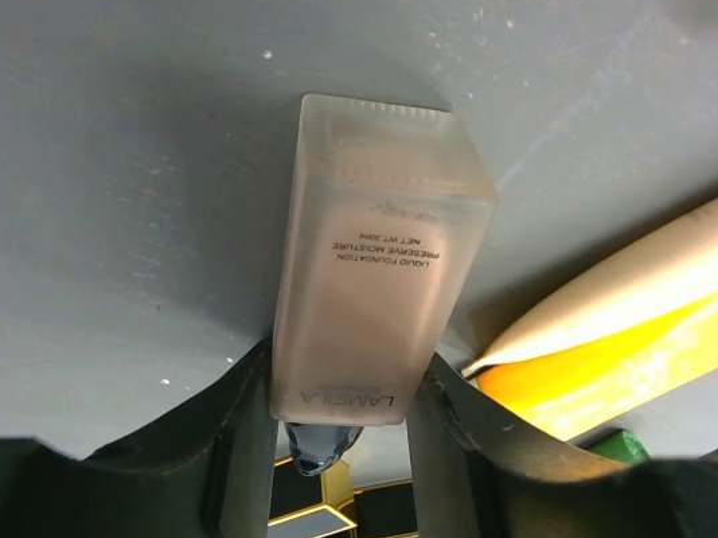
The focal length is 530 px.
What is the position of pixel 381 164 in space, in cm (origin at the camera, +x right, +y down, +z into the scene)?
(0.4, -1.8, 9.0)

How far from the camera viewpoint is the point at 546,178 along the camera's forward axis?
0.399ft

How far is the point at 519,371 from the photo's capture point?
0.503 feet

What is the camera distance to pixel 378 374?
0.373ft

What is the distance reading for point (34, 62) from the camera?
0.090 metres

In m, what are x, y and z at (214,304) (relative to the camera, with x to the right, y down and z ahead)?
(-0.037, 0.009, 0.135)

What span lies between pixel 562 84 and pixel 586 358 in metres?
0.077

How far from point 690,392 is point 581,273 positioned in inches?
3.56

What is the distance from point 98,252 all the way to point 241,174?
0.040 meters

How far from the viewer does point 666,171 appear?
125 millimetres

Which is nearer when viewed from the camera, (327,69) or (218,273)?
(327,69)

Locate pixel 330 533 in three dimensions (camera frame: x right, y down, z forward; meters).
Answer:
(-0.010, 0.095, 0.185)

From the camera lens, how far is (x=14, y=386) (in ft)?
0.478

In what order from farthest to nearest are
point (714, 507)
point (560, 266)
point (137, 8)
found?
point (560, 266)
point (137, 8)
point (714, 507)

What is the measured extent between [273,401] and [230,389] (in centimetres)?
1.6

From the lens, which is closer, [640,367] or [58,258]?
[58,258]

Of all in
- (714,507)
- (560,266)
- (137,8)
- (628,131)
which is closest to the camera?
(714,507)

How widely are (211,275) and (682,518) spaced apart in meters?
0.112

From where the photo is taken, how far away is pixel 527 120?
111 millimetres

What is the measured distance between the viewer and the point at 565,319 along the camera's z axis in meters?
0.135

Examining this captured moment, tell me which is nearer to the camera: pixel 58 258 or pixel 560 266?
pixel 58 258

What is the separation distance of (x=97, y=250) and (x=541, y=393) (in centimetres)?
12.4

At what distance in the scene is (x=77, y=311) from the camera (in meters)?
0.130
